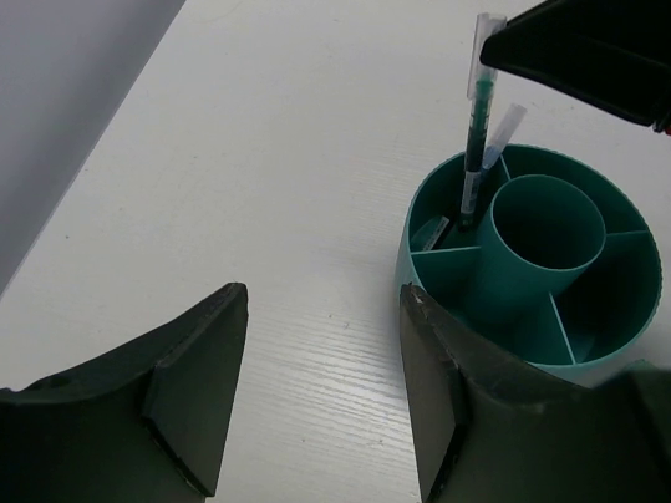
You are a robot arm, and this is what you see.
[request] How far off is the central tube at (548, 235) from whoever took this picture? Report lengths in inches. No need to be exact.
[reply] 12 inches, roughly.
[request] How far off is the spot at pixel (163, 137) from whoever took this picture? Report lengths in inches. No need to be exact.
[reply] 17 inches, roughly.
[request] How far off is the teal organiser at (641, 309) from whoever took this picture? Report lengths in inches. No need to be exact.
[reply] 11 inches, roughly.
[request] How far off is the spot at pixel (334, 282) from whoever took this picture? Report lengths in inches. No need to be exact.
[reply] 15 inches, roughly.
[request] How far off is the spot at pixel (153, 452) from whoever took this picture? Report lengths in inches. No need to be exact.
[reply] 3 inches, roughly.
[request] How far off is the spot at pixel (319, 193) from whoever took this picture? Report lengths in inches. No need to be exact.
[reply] 16 inches, roughly.
